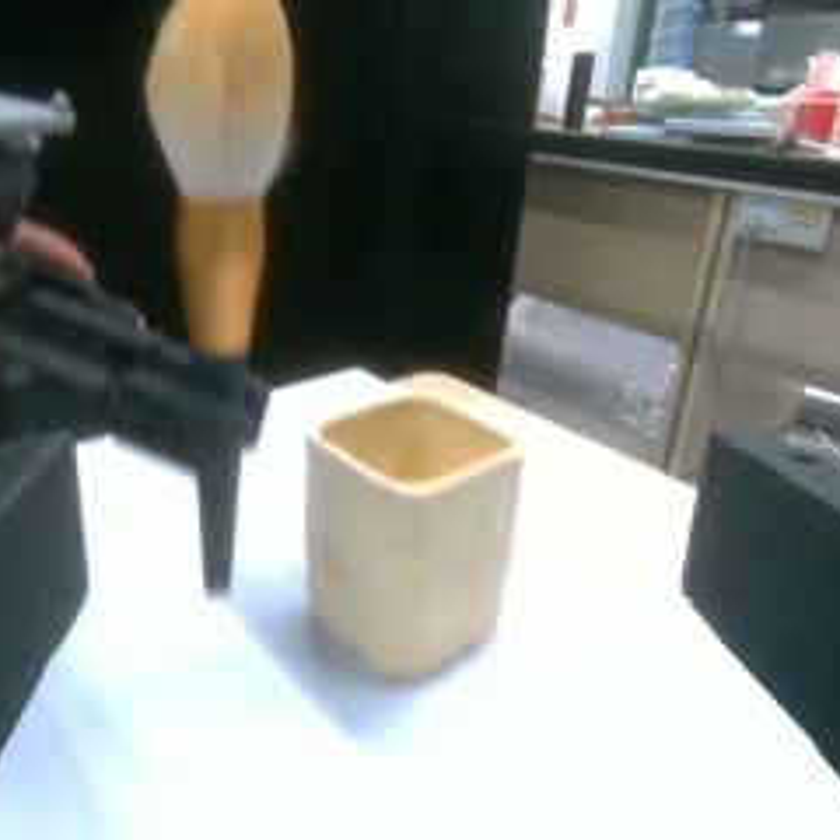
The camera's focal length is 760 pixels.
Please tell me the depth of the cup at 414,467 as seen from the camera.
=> 40.5 cm, roughly.
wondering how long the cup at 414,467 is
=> Maybe 13.7 cm.
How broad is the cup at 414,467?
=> About 9.4 cm, judging by the image.
